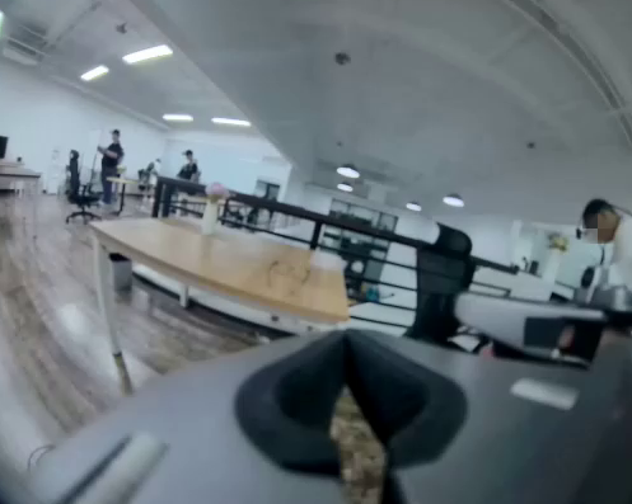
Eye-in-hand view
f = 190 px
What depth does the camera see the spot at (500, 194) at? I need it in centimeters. Close to 376.3 cm.
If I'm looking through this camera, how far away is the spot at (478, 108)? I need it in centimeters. Looks like 205.4 cm.
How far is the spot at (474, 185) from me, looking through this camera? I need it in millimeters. Roughly 4365 mm.
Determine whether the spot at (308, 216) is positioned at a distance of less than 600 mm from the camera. no
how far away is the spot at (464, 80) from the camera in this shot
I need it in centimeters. The depth is 168.4 cm.
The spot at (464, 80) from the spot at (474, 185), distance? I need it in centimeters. Straight line: 376.5 cm.
